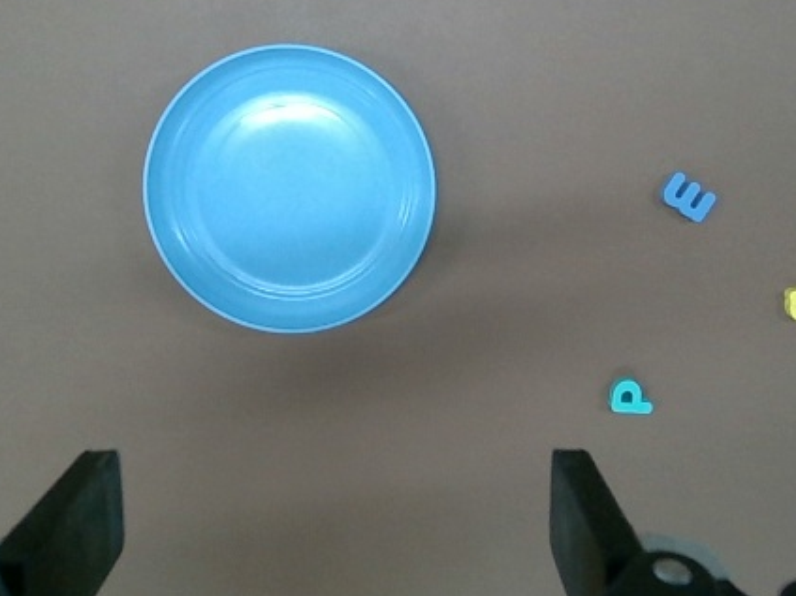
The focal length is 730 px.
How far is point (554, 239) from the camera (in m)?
0.528
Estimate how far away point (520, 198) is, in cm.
52.4
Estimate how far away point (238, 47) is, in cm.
50.4
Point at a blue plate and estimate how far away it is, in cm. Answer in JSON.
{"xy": [292, 181], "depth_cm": 51.0}
